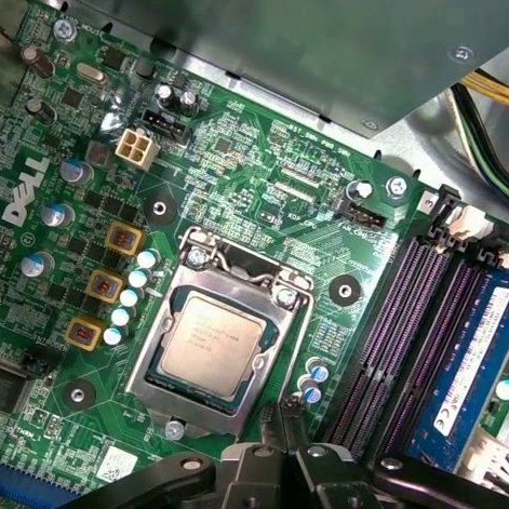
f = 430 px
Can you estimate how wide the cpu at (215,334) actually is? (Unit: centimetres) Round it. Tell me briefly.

Around 3 centimeters across.

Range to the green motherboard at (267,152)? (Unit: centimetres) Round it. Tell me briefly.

Roughly 16 centimeters from the viewpoint.

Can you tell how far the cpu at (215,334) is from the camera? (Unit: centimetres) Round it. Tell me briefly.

Roughly 15 centimeters from the viewpoint.

